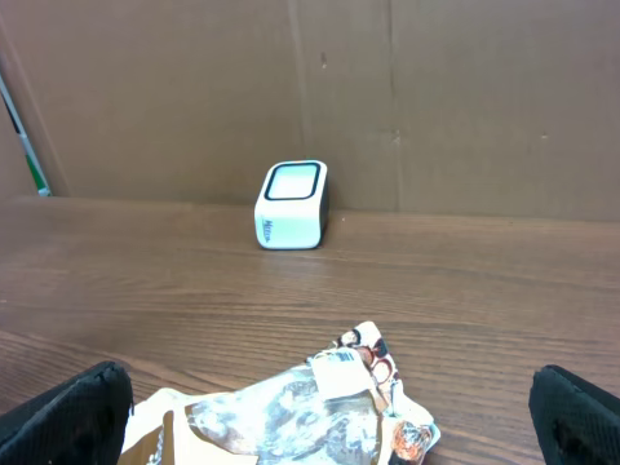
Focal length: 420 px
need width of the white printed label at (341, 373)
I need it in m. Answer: 0.037 meters
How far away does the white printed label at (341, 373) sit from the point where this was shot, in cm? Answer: 30.9 centimeters
